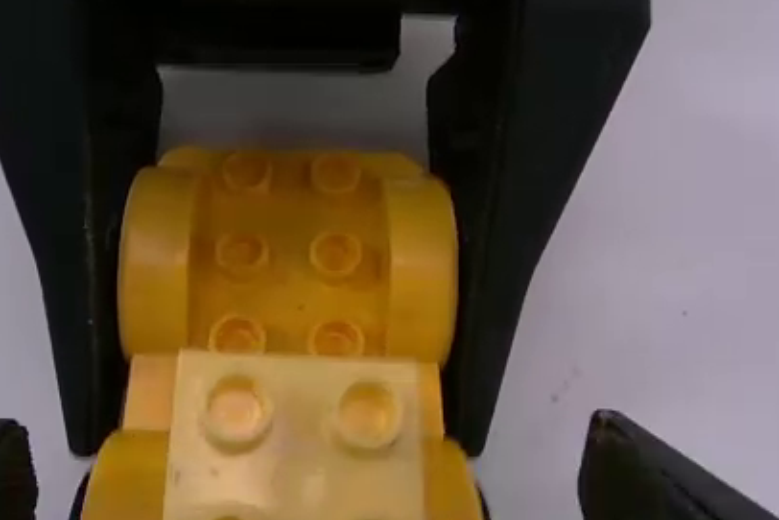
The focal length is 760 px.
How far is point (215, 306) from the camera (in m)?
0.124
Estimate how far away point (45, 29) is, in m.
0.103
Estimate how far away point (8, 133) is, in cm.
10.7
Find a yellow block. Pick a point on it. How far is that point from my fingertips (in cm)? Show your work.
Where the fingertips would meet: pixel (305, 457), depth ≈ 9.5 cm
Yellow block: pixel (256, 250), depth ≈ 12.7 cm
Ahead = object depth − fingertip depth = 12.7 − 9.5 = 3.2 cm
Right of the fingertips ≈ -0.8 cm
Down from the fingertips ≈ -2.3 cm
Total distance = √(ahead² + right² + down²) = √(3.2² + (-0.8)² + (-2.3)²) = 4.0 cm
